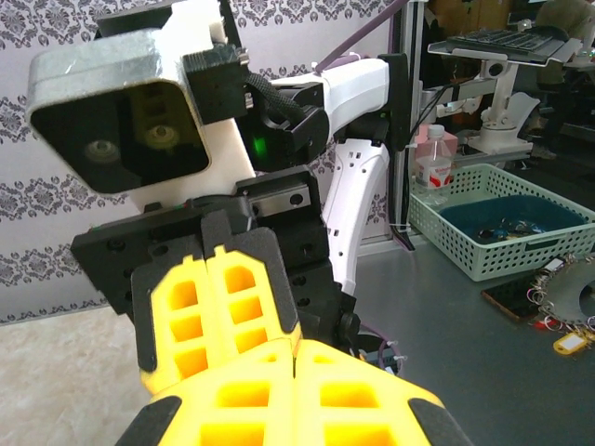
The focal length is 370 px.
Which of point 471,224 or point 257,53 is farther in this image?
point 471,224

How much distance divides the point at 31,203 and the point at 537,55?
2.829 feet

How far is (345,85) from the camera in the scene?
348 mm

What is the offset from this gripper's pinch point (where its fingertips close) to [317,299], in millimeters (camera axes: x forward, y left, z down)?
(87, -12, 2)

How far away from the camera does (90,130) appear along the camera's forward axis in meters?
0.101

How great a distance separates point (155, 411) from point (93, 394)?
553 millimetres

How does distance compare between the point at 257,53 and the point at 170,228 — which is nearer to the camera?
the point at 170,228

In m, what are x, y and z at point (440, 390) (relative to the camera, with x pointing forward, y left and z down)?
(0.468, -0.192, 0.212)

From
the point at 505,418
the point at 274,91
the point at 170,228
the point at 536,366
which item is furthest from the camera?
the point at 536,366

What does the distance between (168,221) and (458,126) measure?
131.2 cm

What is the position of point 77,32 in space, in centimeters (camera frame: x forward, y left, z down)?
(54.0, 31.9, -29.0)

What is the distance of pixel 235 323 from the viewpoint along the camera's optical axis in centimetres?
11.8

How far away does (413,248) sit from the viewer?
2.487 ft

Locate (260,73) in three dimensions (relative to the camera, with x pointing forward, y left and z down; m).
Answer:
(0.620, 0.052, -0.259)

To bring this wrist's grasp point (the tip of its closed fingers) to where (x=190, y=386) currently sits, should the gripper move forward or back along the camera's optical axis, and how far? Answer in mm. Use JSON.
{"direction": "back", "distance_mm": 25}

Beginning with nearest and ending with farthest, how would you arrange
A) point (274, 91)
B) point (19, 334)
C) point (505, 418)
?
point (274, 91)
point (505, 418)
point (19, 334)

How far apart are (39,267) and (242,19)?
1.928 feet

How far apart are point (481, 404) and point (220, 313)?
1.516 ft

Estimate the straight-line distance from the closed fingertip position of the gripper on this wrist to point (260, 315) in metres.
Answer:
0.027

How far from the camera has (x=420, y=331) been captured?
0.560m

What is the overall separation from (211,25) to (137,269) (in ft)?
0.282

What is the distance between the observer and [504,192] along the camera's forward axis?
858 mm

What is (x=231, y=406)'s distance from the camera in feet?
0.246

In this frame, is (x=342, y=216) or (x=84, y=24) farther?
(x=84, y=24)

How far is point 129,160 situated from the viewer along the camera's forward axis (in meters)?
0.116

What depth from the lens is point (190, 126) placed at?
0.375ft

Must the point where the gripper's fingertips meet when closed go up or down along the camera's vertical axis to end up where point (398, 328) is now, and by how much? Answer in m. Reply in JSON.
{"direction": "down", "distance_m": 0.126}
